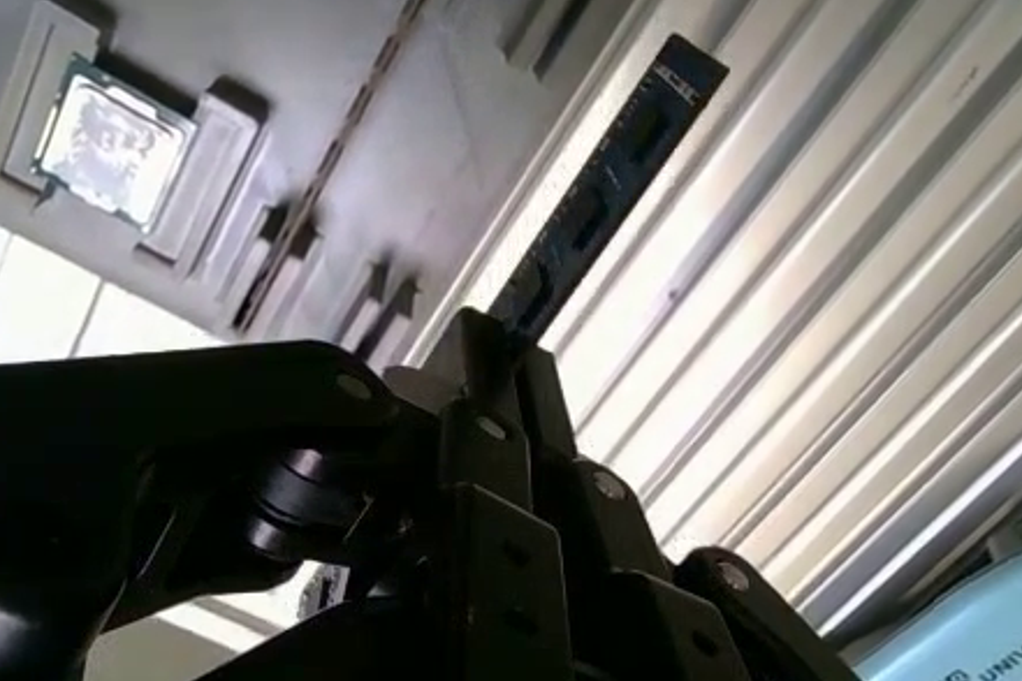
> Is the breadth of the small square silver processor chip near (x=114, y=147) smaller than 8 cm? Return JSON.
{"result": true}
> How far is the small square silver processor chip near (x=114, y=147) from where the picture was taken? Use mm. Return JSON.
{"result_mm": 256}
